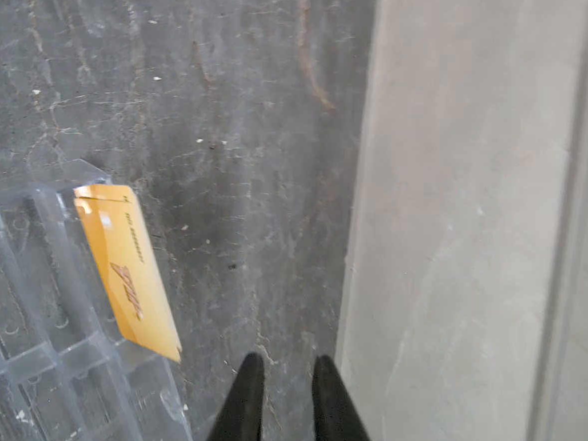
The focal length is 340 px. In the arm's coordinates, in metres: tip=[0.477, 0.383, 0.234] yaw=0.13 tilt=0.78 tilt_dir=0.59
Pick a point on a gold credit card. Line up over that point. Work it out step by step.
Gold credit card: pixel (106, 204)
Where the gripper would land: (107, 217)
Gap right in the image ~ -0.021 m
Gap up in the image ~ 0.029 m
Image right, in the arm's axes = (cos(yaw), sin(yaw)) = (cos(0.13), sin(0.13)) = (0.992, 0.130)
Image up, in the arm's axes = (-sin(yaw), cos(yaw)) = (-0.130, 0.992)
Move = gap right * image right + gap up * image up = -0.021 * (0.992, 0.130) + 0.029 * (-0.130, 0.992) = (-0.025, 0.026) m
New position = tip + move = (0.477, 0.383) + (-0.025, 0.026) = (0.452, 0.409) m
Length of the move = sqrt((-0.025)**2 + 0.026**2) = 0.036 m
Already lined up (within 0.02 m)? 0.036 >= 0.02, so no
